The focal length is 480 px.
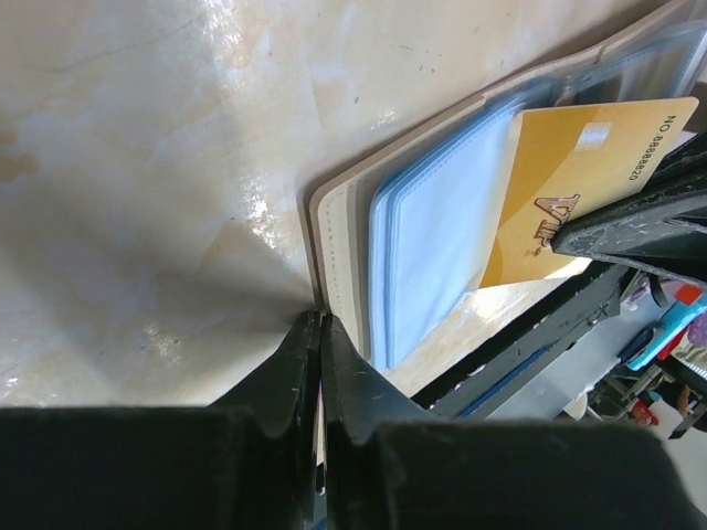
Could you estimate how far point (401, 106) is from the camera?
0.115 meters

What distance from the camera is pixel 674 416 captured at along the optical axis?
16.093ft

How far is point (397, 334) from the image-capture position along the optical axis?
17.1 cm

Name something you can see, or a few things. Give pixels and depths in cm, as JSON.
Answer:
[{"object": "open card holder", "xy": [426, 237], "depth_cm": 14.3}, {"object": "gold credit card", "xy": [579, 166], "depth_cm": 15.6}]

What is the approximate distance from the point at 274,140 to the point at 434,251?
7.2cm

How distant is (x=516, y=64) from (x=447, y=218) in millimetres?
46

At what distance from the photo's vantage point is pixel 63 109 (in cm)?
6.8

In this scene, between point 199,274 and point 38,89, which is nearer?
point 38,89

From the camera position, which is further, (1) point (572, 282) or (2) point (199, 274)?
(1) point (572, 282)

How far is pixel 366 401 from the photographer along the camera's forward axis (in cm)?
8.0

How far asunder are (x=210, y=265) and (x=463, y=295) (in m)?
0.116

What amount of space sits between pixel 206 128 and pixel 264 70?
0.015 meters

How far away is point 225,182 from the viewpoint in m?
0.096

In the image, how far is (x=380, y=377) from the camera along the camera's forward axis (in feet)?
0.307

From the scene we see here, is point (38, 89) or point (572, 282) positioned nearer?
point (38, 89)

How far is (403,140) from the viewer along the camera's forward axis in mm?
121

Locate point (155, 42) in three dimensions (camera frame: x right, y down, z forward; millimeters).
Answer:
(-30, -34, 70)

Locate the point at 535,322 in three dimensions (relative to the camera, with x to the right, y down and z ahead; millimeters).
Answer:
(127, 41, 346)
